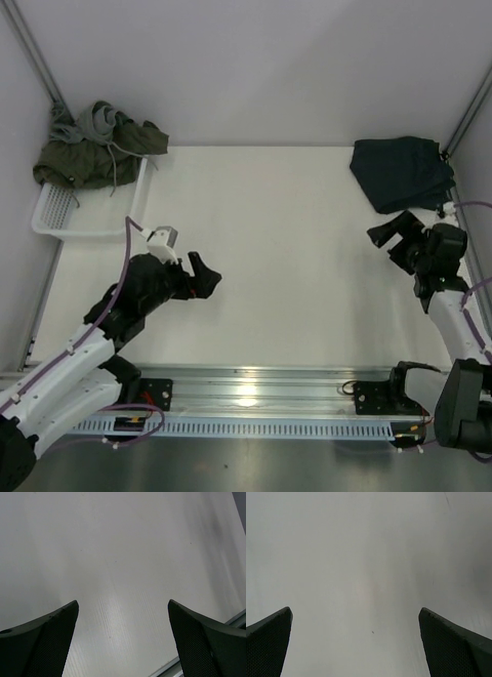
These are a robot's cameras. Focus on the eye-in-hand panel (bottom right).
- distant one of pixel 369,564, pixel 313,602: Pixel 313,602
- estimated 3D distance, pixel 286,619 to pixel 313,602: 28 cm
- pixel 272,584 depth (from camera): 51 cm
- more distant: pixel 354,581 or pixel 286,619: Pixel 354,581
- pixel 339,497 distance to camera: 41 cm
